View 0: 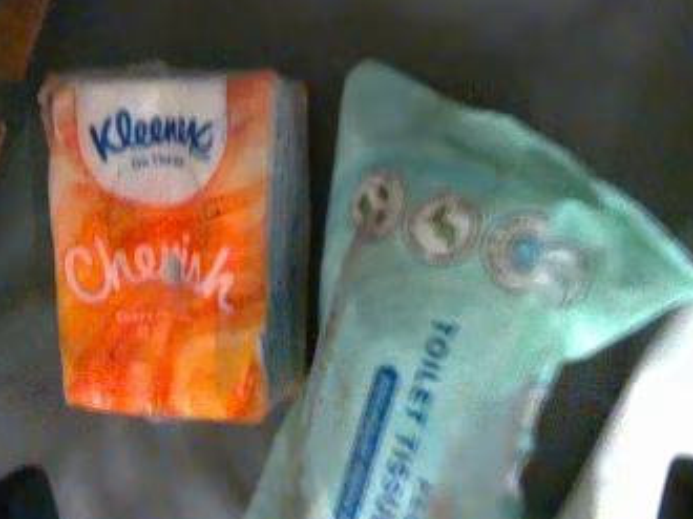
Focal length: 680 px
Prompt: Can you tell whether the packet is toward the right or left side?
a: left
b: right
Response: a

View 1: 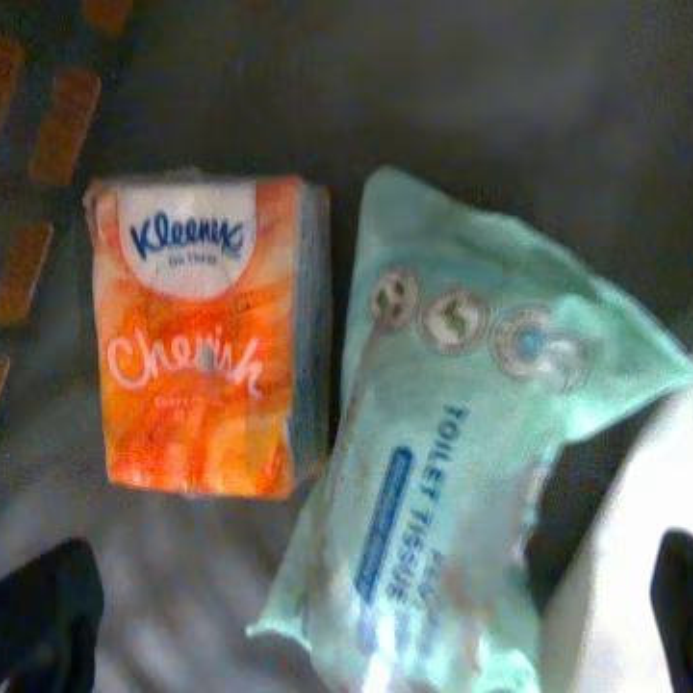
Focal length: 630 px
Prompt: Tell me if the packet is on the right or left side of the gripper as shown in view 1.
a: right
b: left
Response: b

